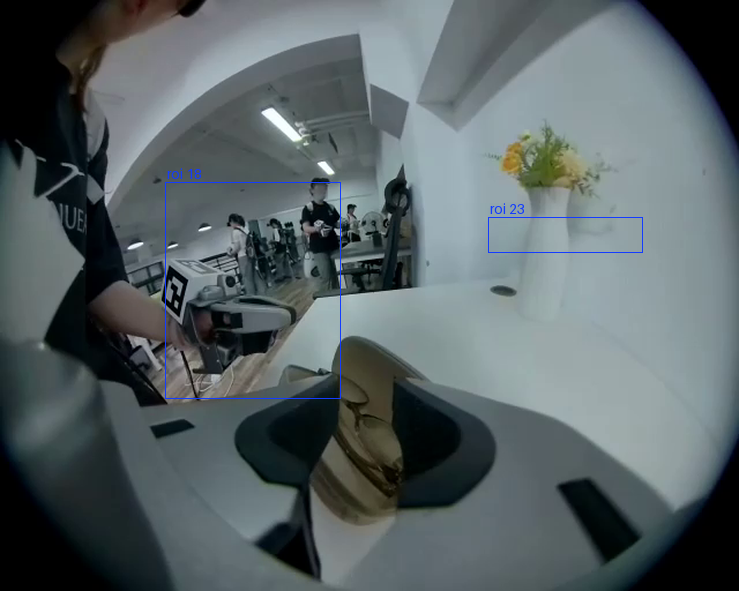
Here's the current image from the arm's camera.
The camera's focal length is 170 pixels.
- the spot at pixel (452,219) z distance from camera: 69.1 centimetres
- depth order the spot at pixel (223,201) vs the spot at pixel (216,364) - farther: The spot at pixel (223,201)
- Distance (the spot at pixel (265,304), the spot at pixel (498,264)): 66.9 centimetres
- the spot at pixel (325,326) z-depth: 36.8 centimetres
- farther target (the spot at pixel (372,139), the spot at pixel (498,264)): The spot at pixel (372,139)
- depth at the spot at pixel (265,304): 23.3 centimetres
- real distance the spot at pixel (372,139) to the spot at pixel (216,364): 466.5 centimetres
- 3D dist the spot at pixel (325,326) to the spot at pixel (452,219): 68.3 centimetres
